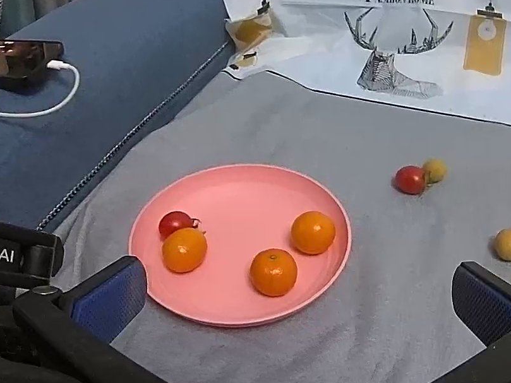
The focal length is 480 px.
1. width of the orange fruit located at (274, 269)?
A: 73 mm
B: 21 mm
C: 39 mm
C: 39 mm
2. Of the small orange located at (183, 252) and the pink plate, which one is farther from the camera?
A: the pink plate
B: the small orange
A: the pink plate
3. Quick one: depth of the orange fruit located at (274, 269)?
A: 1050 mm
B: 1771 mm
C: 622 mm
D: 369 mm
D: 369 mm
